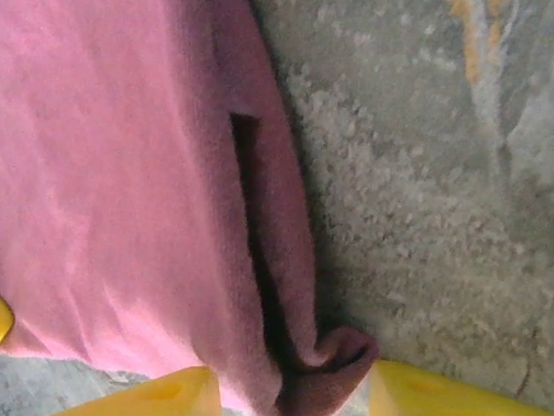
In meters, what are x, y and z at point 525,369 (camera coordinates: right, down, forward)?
(0.035, 0.023, 0.069)

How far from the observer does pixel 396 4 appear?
0.063m

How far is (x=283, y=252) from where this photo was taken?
86mm

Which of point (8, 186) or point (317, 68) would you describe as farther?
point (8, 186)

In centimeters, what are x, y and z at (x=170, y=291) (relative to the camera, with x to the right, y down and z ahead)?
(-2.4, 1.9, 11.5)

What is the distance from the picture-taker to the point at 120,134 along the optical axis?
0.376 ft

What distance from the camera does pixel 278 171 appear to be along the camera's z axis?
3.28 inches

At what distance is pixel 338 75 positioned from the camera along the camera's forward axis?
0.075 meters

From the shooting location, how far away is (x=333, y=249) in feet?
0.296

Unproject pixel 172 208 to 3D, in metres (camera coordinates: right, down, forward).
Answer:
(-0.022, 0.000, 0.106)

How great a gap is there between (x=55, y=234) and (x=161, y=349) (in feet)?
0.204

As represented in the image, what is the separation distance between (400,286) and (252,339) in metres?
0.027

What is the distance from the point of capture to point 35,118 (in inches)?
5.87

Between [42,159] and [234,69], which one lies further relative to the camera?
[42,159]

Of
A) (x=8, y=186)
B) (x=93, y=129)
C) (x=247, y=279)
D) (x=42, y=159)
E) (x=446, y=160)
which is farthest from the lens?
(x=8, y=186)

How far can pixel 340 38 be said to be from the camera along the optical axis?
72mm

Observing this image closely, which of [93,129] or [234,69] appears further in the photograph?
[93,129]

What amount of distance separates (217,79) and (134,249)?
61 millimetres

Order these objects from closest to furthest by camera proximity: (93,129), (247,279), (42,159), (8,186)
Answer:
(247,279) < (93,129) < (42,159) < (8,186)

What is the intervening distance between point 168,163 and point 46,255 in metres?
0.100

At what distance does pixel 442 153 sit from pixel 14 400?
2.545 feet

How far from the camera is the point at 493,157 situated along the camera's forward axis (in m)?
0.061

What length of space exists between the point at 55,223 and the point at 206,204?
0.324 ft
